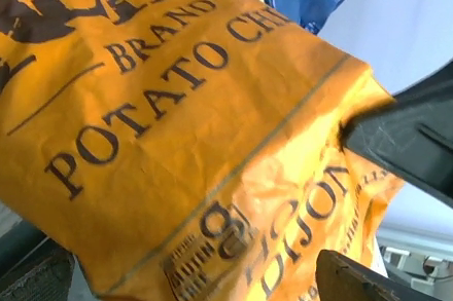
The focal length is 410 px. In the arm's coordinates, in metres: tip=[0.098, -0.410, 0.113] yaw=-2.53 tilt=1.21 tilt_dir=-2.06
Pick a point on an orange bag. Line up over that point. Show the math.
Orange bag: pixel (154, 117)
Going straight down, the gripper lands at: (197, 257)
Offset right in the picture ≈ -0.005 m
Offset up in the picture ≈ 0.052 m
Picture right, in the arm's axes = (cos(yaw), sin(yaw)) = (cos(-2.53), sin(-2.53)) = (-0.819, -0.574)
Picture up, in the arm's axes = (-sin(yaw), cos(yaw)) = (0.574, -0.819)
Move = offset right × picture right + offset up × picture up = -0.005 × (-0.819, -0.574) + 0.052 × (0.574, -0.819) = (0.034, -0.040) m
New position = tip + move = (0.098, -0.410) + (0.034, -0.040) = (0.132, -0.450) m
Length of the move = √(0.034² + (-0.040)²) = 0.052 m
Already lined up (within 0.02 m)? 0.052 ≥ 0.02, so no
